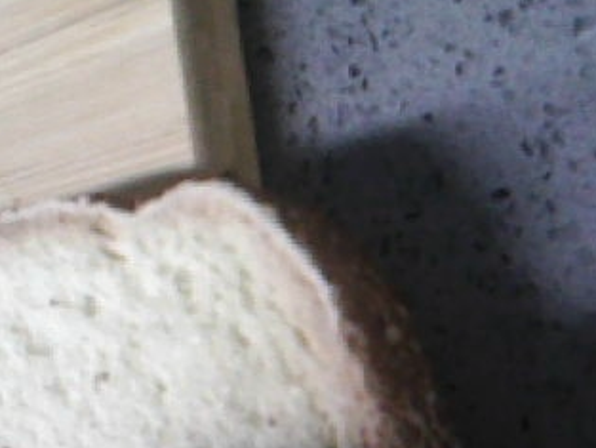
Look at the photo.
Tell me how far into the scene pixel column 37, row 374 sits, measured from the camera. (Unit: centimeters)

13.8cm

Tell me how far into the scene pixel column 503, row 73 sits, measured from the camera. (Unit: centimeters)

13.8cm

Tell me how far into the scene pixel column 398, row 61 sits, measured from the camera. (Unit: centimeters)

14.8cm

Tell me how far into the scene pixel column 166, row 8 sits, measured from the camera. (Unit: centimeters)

15.4cm

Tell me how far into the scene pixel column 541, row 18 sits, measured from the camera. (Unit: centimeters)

13.6cm

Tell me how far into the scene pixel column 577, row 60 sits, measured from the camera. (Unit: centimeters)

13.2cm

